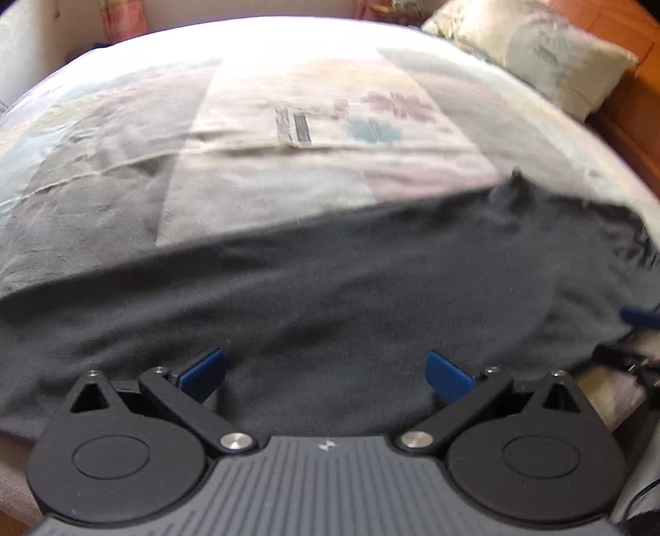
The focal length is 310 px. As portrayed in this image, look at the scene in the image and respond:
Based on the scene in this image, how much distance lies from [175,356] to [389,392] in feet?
0.381

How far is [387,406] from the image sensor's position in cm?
14.3

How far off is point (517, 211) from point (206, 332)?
283 millimetres

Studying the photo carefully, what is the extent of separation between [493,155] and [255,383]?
1.236 feet

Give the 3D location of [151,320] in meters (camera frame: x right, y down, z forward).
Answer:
(-0.103, 0.025, 0.158)

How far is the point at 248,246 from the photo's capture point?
19.3 cm

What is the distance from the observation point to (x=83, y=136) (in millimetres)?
292

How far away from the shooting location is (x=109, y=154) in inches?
10.30

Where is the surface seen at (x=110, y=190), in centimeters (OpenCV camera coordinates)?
(-20.2, -8.2, 22.7)

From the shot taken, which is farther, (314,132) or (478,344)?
(314,132)

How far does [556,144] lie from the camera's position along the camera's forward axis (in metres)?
0.415

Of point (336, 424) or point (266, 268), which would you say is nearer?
point (336, 424)

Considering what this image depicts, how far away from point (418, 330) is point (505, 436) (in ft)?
0.378

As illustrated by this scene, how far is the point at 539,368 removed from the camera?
0.159 metres

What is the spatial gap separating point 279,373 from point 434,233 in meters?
0.148

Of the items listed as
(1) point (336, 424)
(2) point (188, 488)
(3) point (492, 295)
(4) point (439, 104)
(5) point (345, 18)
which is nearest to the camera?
(2) point (188, 488)

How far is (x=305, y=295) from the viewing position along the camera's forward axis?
0.578 feet

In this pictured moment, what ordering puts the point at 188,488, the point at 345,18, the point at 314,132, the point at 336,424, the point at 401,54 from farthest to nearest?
the point at 345,18, the point at 401,54, the point at 314,132, the point at 336,424, the point at 188,488

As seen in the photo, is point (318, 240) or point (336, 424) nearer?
point (336, 424)

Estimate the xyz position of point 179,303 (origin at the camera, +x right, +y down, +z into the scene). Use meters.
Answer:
(-0.087, 0.015, 0.166)

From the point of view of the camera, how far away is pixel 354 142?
0.303 m

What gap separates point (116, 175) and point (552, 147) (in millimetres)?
645

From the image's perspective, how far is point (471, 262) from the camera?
20.5 centimetres
